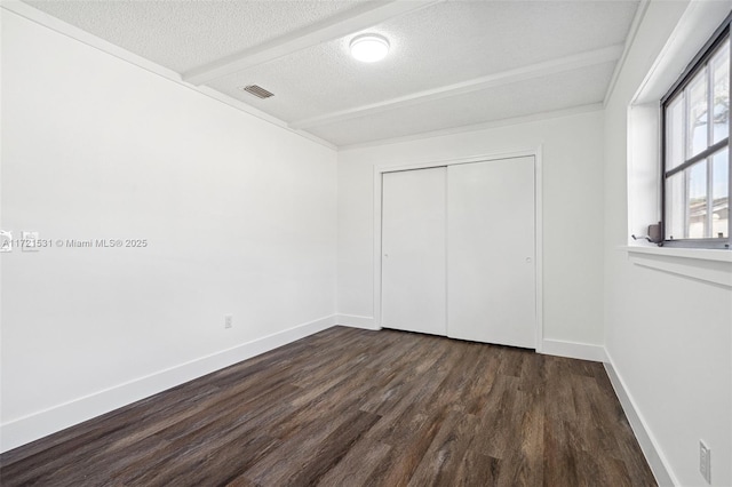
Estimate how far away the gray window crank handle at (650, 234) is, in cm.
201.6
